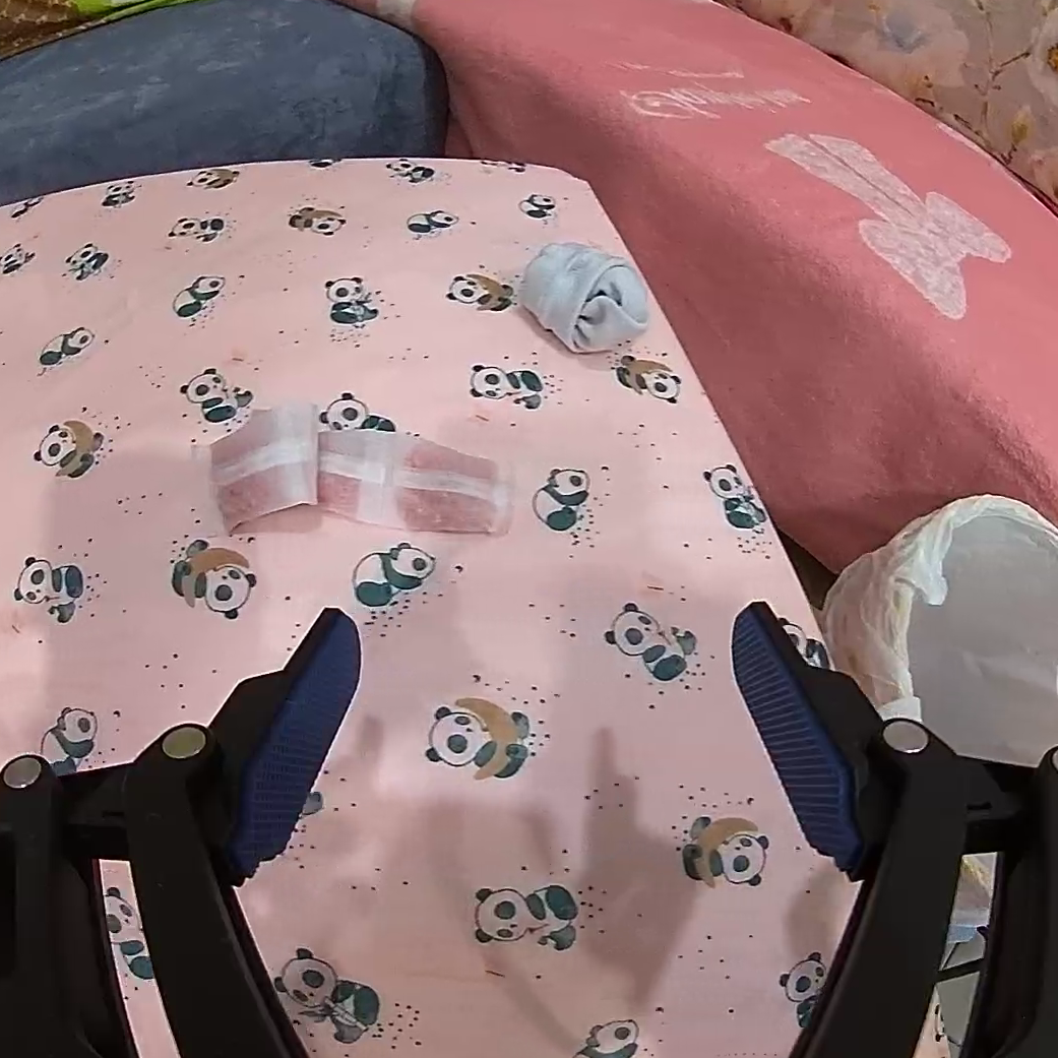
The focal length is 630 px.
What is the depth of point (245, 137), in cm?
51.5
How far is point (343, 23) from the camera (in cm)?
59.3
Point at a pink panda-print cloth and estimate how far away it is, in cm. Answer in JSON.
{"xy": [26, 496], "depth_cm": 20.1}
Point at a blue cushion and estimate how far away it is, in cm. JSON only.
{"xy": [128, 100], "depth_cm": 43.0}
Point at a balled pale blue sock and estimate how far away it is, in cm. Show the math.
Position in the image: (585, 303)
Endpoints: (536, 255), (637, 337)
Span in pixels = sqrt((637 - 536)^2 + (337 - 255)^2) = 130 px
Real span: about 6.5 cm
Depth = focal length * real span / span in pixels = 630 * 6.5 / 130 = 31.5 cm
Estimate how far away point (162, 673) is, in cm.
18.2
